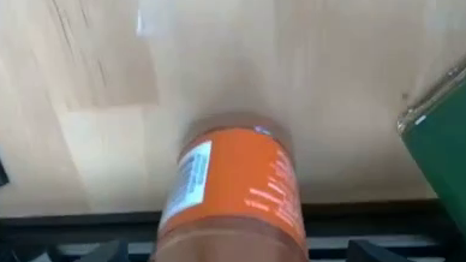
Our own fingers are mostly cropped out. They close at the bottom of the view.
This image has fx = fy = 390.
Question: Horizontal and vertical move so the jaws point at the orange-labelled spice jar at (225, 242) (millimeters)? Answer in JSON. Positive means right and up.
Answer: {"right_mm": -5, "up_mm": 9}

Question: distance from camera to the orange-labelled spice jar at (225, 242) (millimeters)? Answer in JSON.
Answer: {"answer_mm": 97}

